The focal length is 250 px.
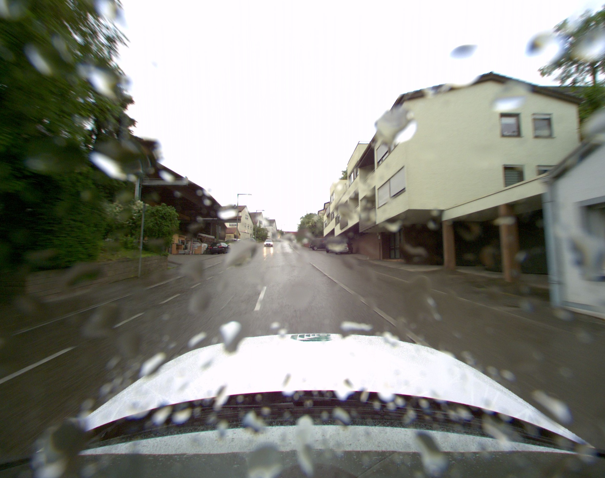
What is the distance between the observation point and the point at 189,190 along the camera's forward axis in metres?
31.2

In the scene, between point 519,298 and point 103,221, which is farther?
point 103,221

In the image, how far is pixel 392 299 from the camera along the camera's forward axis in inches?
243

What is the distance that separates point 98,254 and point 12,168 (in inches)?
120

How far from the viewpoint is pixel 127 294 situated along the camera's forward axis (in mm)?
7654

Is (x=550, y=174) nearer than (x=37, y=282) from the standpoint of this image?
Yes

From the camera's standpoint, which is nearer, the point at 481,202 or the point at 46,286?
the point at 46,286

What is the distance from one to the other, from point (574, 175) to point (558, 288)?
2153 millimetres

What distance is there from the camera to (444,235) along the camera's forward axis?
11.6m

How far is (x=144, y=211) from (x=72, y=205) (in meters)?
6.13

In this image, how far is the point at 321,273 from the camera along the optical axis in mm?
11872

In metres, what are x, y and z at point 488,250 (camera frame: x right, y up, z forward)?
(8.78, -0.53, 11.40)

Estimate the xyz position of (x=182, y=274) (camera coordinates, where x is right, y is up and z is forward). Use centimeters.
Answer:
(-593, -174, 1236)

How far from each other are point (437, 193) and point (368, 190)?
6888mm

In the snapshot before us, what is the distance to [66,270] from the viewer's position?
7325 millimetres

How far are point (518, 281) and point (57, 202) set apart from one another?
547 inches

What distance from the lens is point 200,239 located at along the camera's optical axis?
34.7 meters

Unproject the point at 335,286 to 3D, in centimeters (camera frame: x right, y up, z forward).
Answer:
(117, -162, 854)

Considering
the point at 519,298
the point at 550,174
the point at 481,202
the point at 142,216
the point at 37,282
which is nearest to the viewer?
the point at 550,174

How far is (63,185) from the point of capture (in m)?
6.54

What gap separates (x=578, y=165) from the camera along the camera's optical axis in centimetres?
444

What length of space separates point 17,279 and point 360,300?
8601 millimetres

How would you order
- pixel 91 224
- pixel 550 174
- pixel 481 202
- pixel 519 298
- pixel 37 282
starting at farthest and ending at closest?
pixel 481 202
pixel 91 224
pixel 37 282
pixel 519 298
pixel 550 174
